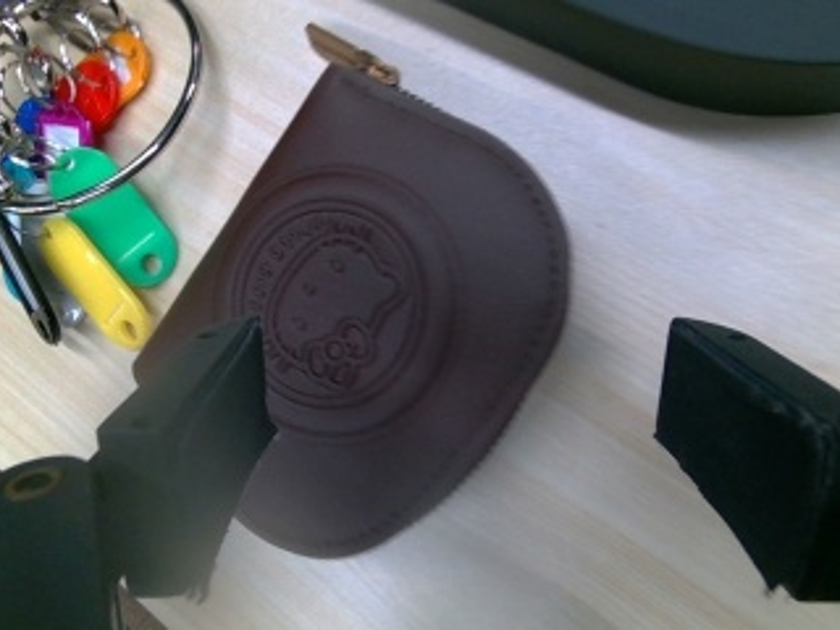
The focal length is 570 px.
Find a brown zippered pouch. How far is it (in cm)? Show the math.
Position in the image: (387, 250)
Endpoints: (241, 516), (488, 135)
Size in the image = √((488 - 241)² + (516 - 135)²) = 454 px
Actual size ≈ 10.7 cm
Depth = focal length · actual size / size in the image = 570 · 10.7 / 454 = 13.4 cm
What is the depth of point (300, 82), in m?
0.166
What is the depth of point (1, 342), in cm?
20.3
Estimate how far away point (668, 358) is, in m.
0.095
